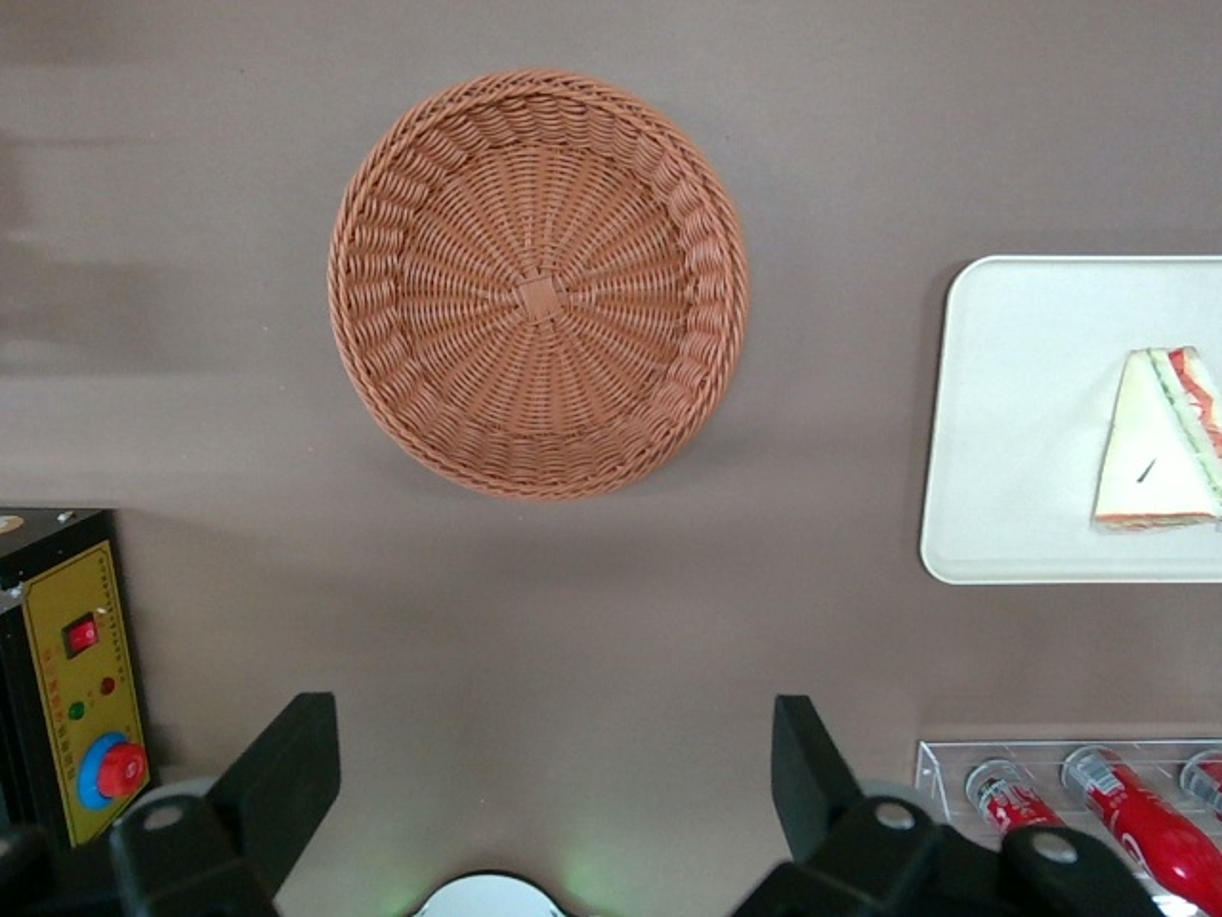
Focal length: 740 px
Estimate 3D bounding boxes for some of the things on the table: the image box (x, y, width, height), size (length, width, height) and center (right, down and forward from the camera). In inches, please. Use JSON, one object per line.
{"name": "round wicker basket", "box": [328, 71, 420, 428], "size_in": [11.1, 11.0, 2.4], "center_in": [-2.0, -4.6, 21.4]}

